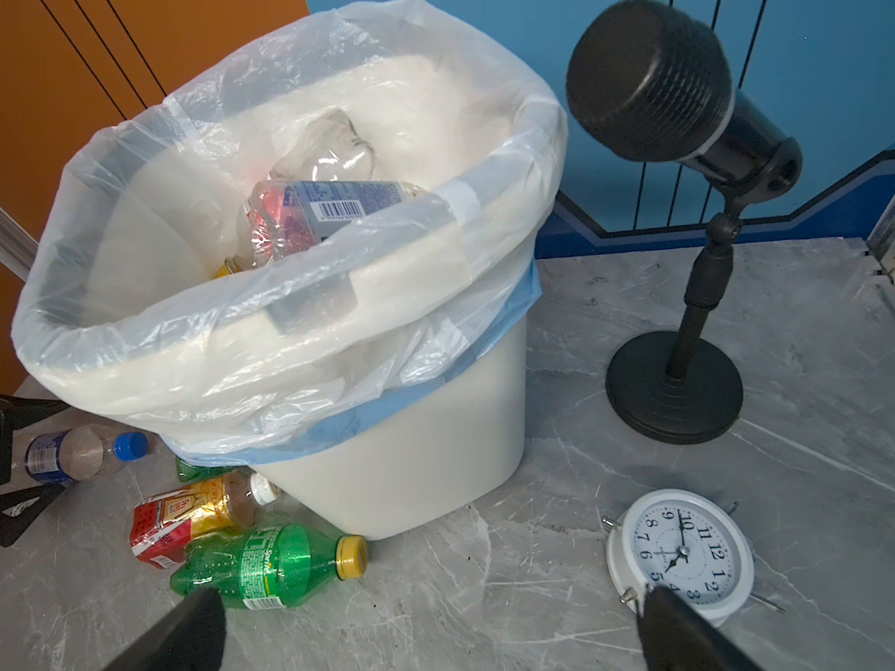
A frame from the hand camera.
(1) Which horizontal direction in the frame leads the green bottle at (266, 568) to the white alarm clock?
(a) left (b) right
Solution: b
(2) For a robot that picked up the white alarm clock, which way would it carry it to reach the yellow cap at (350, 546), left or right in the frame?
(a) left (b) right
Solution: a
